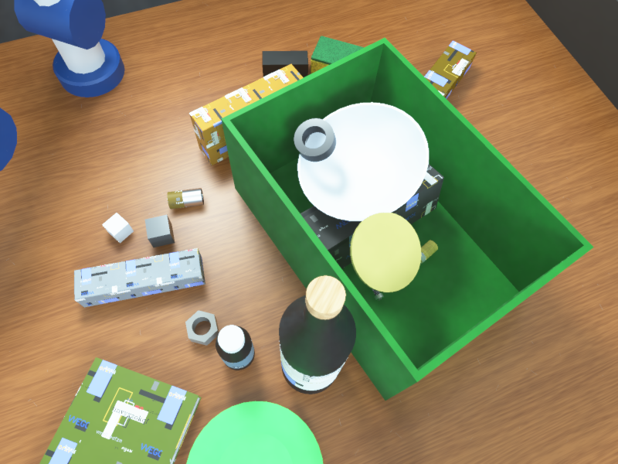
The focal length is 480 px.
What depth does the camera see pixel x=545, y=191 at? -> 30.1 in
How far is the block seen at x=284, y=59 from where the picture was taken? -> 32.2 in
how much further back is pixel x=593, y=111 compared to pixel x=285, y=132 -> 5.9 in
